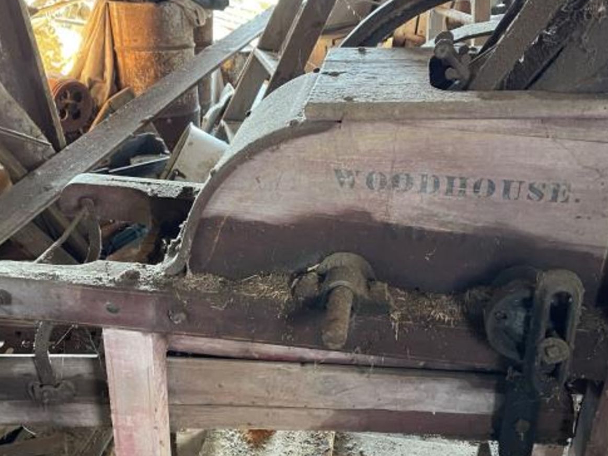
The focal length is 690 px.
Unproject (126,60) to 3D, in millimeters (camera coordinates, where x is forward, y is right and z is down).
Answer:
(4294, -1087, -1024)

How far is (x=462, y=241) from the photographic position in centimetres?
106

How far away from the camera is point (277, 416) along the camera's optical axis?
49.6 inches

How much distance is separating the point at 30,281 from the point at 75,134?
10.5ft

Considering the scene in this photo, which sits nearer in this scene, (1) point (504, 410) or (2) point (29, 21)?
(1) point (504, 410)

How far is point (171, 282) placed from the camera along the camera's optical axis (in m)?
1.12

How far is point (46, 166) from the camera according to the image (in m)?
2.66

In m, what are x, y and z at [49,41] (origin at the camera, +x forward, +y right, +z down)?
(5.65, -2.04, -1.50)

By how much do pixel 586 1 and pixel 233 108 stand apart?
2.34 m

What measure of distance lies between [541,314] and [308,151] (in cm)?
41

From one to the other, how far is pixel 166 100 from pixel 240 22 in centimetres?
539

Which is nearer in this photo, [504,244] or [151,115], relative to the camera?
[504,244]

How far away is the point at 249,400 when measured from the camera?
49.2 inches

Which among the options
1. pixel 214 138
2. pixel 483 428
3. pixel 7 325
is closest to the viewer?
pixel 483 428

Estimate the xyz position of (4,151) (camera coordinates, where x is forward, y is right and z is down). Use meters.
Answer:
(2.65, -1.12, -0.29)

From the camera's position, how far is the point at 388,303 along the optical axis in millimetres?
1069

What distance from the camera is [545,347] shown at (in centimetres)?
99

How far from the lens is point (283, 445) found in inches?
68.7

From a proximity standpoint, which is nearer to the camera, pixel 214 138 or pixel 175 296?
pixel 175 296

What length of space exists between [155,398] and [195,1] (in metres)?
3.53

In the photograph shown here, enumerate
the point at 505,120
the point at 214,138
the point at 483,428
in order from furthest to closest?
the point at 214,138 > the point at 483,428 > the point at 505,120

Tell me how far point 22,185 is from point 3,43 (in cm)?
63

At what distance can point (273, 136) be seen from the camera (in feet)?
3.32
